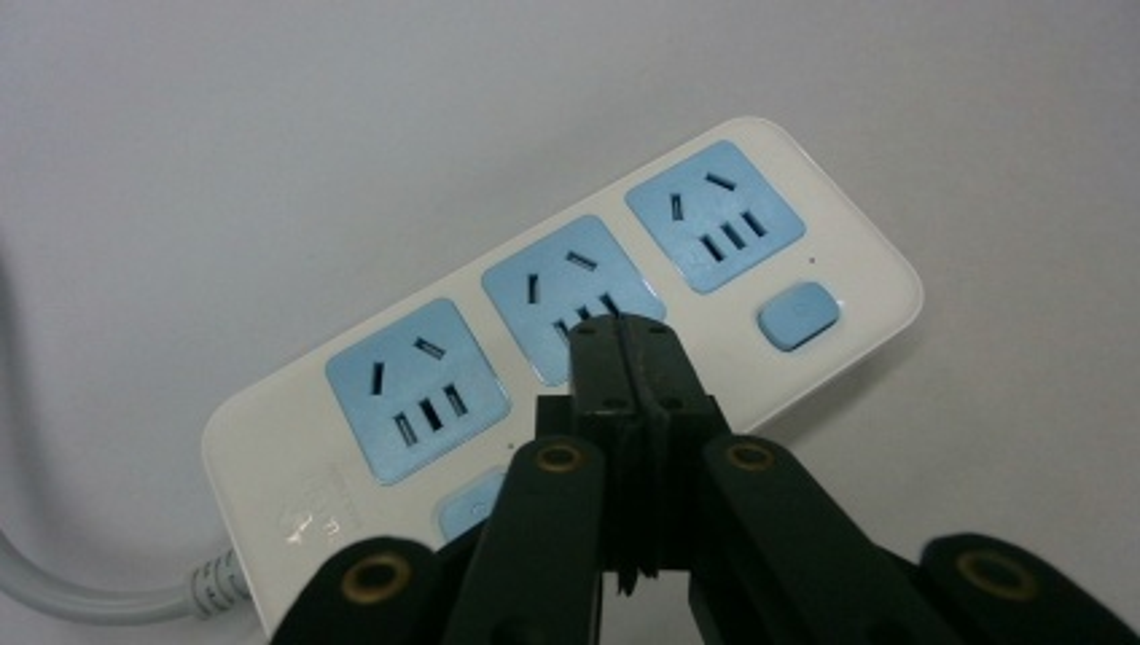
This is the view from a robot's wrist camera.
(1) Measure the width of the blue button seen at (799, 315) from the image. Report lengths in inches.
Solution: Width-wise, the blue button seen at (799, 315) comes in at 0.5 in.
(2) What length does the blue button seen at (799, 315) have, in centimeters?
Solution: Tip to tip, the blue button seen at (799, 315) measures about 1.9 cm.
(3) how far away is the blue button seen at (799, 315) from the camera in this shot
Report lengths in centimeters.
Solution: Along the camera's viewing axis, the blue button seen at (799, 315) is 13.6 cm out.
